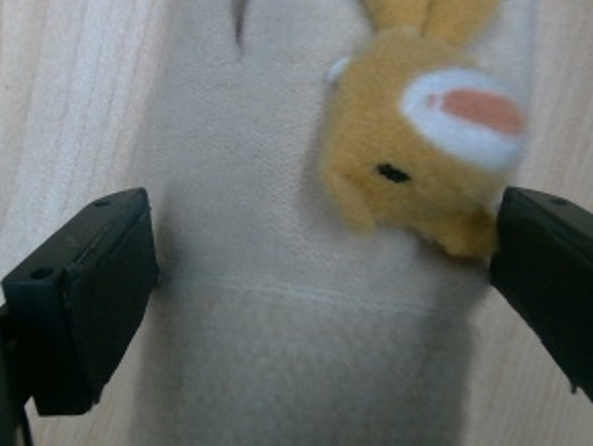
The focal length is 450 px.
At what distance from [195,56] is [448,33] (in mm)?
53

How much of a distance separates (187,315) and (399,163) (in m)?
0.049

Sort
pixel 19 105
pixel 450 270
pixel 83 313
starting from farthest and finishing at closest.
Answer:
pixel 19 105 → pixel 450 270 → pixel 83 313

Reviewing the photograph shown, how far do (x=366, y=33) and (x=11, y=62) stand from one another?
0.346 feet

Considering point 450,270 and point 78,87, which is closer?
point 450,270

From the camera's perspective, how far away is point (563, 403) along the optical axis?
13.4cm

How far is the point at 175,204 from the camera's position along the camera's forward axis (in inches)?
3.66

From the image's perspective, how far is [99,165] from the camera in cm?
12.8

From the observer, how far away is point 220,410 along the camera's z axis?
0.264 ft

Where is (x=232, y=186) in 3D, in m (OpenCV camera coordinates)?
(-0.012, -0.007, 0.086)

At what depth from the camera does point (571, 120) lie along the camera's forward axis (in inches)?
5.42

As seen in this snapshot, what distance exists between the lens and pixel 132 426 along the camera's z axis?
126 millimetres

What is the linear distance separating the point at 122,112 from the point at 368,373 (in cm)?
10.0

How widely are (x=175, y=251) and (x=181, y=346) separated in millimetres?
19

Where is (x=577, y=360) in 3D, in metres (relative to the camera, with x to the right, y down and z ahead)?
(0.046, 0.023, 0.073)

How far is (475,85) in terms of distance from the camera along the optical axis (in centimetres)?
7.7

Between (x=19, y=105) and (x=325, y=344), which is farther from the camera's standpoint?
(x=19, y=105)

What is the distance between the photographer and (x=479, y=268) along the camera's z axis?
9.1cm

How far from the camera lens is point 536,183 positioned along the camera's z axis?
136mm

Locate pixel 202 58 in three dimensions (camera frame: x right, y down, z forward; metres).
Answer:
(-0.020, -0.035, 0.094)

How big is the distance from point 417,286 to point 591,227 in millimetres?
31

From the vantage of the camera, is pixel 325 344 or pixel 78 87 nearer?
pixel 325 344

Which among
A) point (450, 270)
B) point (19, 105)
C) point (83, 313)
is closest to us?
point (83, 313)
